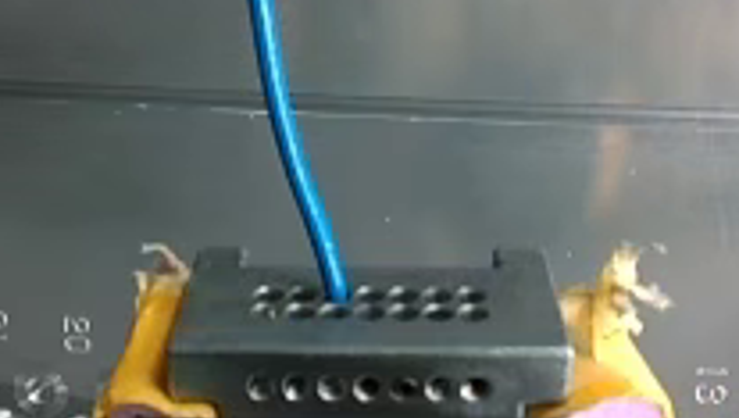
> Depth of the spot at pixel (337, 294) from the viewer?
12.3 centimeters
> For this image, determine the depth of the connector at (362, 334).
11.6 centimeters
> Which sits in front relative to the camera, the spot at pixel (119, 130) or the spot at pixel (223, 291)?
the spot at pixel (223, 291)
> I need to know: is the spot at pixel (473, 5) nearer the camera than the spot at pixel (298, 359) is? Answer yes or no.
no
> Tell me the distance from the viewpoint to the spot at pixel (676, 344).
21.8 centimeters
